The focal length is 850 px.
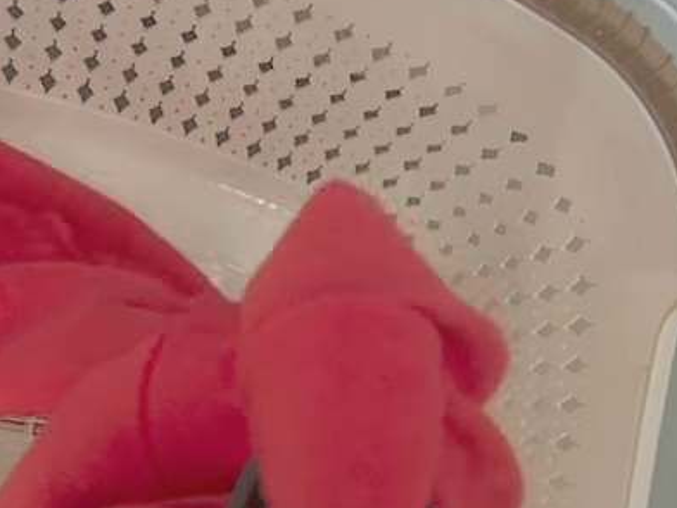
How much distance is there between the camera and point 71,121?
0.322 m

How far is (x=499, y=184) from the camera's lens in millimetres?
257

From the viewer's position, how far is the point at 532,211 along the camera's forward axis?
251 mm

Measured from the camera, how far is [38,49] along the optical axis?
0.298 metres

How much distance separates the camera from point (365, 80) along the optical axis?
0.270 meters

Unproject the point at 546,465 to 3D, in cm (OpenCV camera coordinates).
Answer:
(5.9, 6.0, 23.3)

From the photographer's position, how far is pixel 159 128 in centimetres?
32.6

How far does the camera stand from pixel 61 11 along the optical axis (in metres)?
0.281

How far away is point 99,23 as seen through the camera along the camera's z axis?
285 millimetres

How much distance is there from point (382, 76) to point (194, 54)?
0.067 m

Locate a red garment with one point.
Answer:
(2, 298)

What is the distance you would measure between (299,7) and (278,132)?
0.057m

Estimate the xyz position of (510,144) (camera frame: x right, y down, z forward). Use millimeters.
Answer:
(49, -30, 249)
